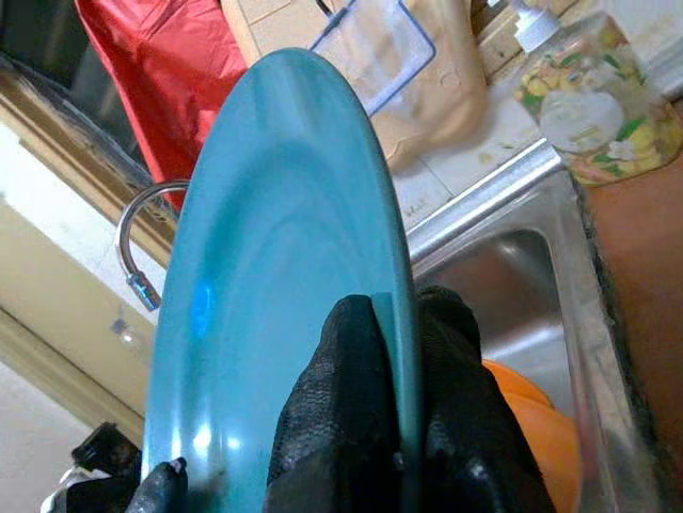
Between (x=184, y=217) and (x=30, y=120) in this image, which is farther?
(x=30, y=120)

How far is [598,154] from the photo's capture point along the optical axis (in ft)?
1.123

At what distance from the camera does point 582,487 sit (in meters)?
0.188

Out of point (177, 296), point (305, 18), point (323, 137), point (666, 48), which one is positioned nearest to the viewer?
point (323, 137)

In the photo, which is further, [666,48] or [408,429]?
[666,48]

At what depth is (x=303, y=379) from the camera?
7.1cm

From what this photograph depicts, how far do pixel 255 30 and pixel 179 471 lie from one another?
0.488 m

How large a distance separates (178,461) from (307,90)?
17.4 centimetres

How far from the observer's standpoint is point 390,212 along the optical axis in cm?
7.3

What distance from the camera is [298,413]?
0.065m

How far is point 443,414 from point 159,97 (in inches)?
28.76

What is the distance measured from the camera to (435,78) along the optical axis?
18.08 inches

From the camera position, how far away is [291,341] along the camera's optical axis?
154 millimetres

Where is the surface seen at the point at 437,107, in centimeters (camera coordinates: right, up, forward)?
(10.6, 16.2, 47.5)

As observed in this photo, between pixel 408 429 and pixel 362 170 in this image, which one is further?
pixel 362 170

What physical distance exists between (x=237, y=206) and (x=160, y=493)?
0.133 meters

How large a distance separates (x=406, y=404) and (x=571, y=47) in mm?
335

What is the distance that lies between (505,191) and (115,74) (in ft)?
1.914

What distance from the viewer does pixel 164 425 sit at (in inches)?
8.95

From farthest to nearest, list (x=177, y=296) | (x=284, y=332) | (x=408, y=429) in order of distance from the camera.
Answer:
1. (x=177, y=296)
2. (x=284, y=332)
3. (x=408, y=429)

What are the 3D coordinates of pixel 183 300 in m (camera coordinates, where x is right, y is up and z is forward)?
(-0.087, -0.026, 0.234)

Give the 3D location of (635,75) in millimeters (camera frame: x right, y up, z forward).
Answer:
(217, 131, 315)

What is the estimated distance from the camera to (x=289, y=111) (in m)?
0.140
